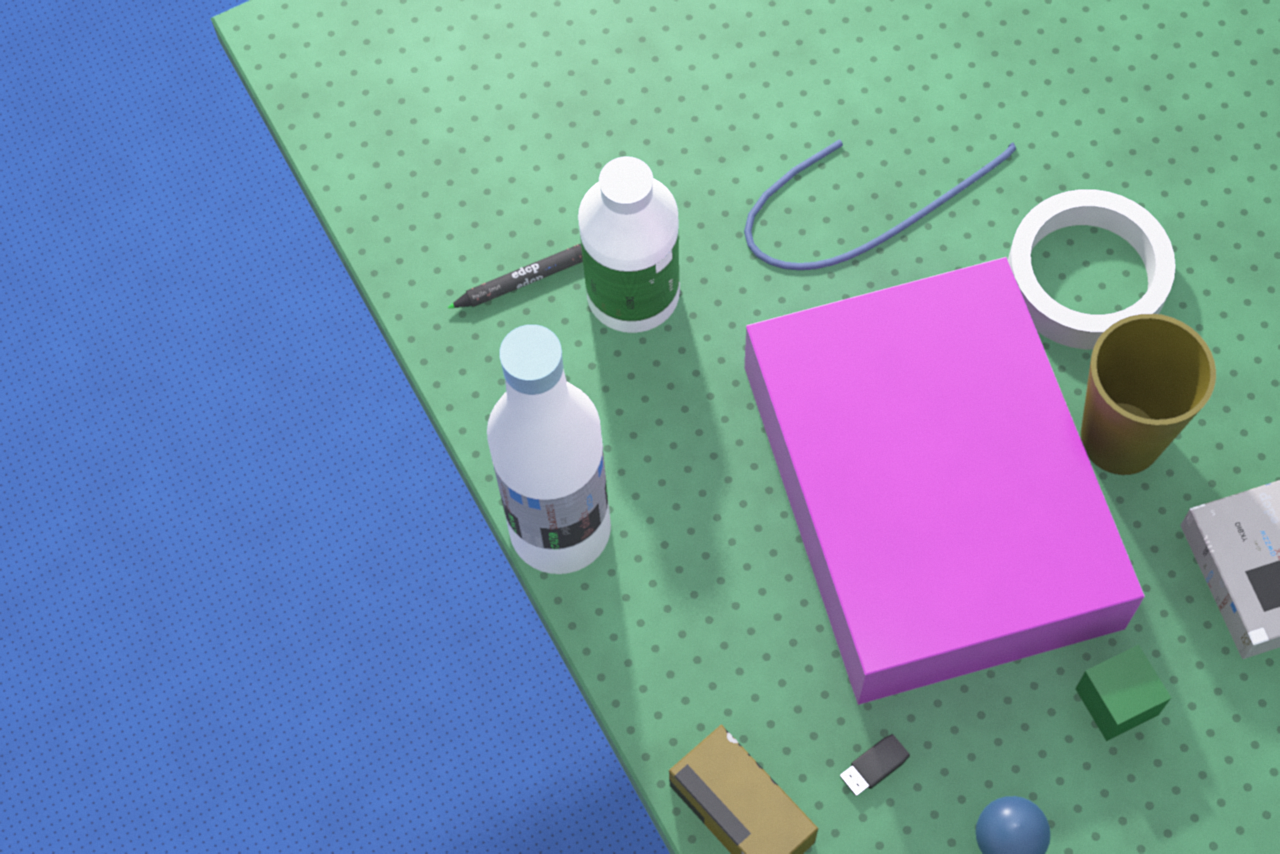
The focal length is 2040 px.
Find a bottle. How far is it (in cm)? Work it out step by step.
Location: (630, 247)
Edges: (581, 247), (678, 242)
Size in the image = √((678 − 581)² + (247 − 242)²) = 97 px
Real size ≈ 5.6 cm
Depth = focal length × real size ÷ size in the image = 2040 × 5.6 ÷ 97 = 117.8 cm
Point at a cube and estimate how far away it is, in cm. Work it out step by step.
Location: (1122, 692)
Edges: (1089, 712), (1155, 673)
Size in the image = √((1155 − 1089)² + (712 − 673)²) = 77 px
Real size ≈ 4.3 cm
Depth = focal length × real size ÷ size in the image = 2040 × 4.3 ÷ 77 = 113.9 cm
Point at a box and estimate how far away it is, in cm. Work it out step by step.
Location: (740, 799)
Edges: (713, 833), (771, 779)
Size in the image = √((771 − 713)² + (833 − 779)²) = 79 px
Real size ≈ 4.2 cm
Depth = focal length × real size ÷ size in the image = 2040 × 4.2 ÷ 79 = 108.5 cm
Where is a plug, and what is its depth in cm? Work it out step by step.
Location: (875, 764)
Edges: (847, 786), (901, 744)
Size in the image = √((901 − 847)² + (786 − 744)²) = 68 px
Real size ≈ 3.9 cm
Depth = focal length × real size ÷ size in the image = 2040 × 3.9 ÷ 68 = 117.0 cm
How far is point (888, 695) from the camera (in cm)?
115.4
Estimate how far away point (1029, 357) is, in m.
1.178
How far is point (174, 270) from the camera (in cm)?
215.6
